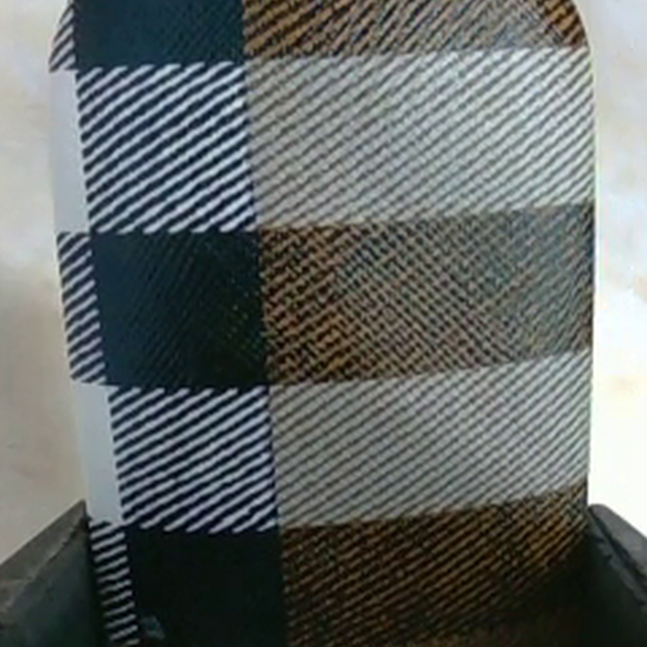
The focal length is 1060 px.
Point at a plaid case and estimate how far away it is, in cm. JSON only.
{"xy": [324, 79], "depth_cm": 10.4}
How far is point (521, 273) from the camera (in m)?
0.112
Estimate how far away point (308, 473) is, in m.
0.113
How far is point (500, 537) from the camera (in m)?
0.119
